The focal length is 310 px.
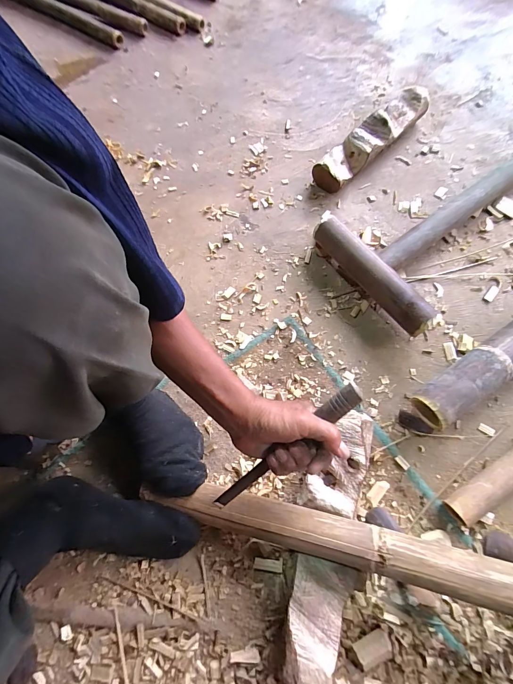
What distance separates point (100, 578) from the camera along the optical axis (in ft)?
1.503

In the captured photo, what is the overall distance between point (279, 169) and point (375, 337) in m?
0.418

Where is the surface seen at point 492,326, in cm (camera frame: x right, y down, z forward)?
(42.1, -2.8, 55.3)

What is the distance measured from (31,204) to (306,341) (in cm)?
47.4

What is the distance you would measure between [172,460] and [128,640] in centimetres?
25.1

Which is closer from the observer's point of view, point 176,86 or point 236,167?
point 236,167

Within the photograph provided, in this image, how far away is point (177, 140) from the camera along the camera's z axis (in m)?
0.708

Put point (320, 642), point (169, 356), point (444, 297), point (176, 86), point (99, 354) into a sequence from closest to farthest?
point (99, 354) → point (169, 356) → point (320, 642) → point (444, 297) → point (176, 86)

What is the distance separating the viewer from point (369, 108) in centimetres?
70.7

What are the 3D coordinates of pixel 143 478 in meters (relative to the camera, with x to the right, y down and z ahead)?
(-0.163, 0.196, 0.447)

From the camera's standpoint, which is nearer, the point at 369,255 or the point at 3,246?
the point at 3,246

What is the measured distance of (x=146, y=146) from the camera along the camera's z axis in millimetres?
697

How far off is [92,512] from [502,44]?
4.285ft

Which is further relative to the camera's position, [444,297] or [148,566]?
[444,297]

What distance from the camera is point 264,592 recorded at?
445 mm

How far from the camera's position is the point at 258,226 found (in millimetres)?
628

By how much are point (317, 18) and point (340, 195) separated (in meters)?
0.544

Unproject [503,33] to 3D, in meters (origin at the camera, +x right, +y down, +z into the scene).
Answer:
(0.615, -0.769, 0.774)

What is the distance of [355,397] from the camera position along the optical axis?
0.347m

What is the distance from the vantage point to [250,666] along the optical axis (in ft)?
1.372

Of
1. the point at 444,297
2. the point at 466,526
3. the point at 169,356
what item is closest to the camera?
the point at 169,356

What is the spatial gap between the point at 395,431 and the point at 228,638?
1.254ft

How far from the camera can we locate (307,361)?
54.4 cm
